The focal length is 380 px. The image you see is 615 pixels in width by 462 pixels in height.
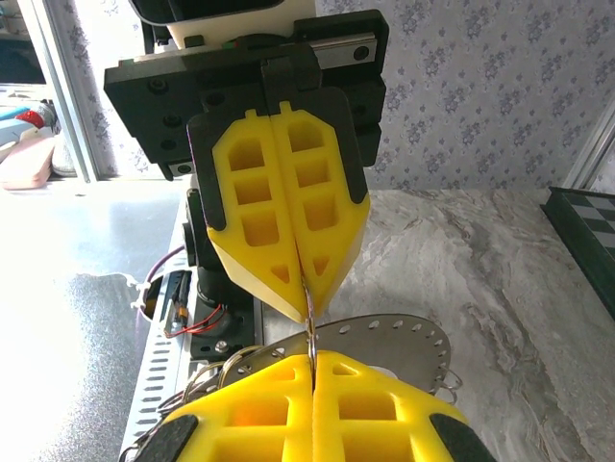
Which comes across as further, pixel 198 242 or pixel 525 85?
pixel 525 85

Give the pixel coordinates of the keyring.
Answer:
(311, 334)

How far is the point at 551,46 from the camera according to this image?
66.5 centimetres

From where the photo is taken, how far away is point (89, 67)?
58.4 centimetres

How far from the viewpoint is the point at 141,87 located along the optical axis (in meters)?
0.126

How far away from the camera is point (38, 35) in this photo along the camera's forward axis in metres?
0.527

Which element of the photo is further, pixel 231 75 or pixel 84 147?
pixel 84 147

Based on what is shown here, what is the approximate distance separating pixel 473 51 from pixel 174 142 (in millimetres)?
667

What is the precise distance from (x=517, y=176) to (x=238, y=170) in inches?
34.19

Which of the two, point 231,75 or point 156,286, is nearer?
point 231,75

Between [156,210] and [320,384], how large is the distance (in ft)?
1.991

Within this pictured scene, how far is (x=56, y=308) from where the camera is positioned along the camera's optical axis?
1.459 feet

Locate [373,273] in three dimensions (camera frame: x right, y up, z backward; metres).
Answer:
(0.092, -0.060, -0.535)

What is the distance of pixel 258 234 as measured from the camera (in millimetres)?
119

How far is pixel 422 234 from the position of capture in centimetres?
62.0

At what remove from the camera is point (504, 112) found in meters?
0.729

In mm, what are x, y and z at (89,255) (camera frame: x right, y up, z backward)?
(-306, -34, -521)

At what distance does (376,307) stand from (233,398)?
1.410 ft
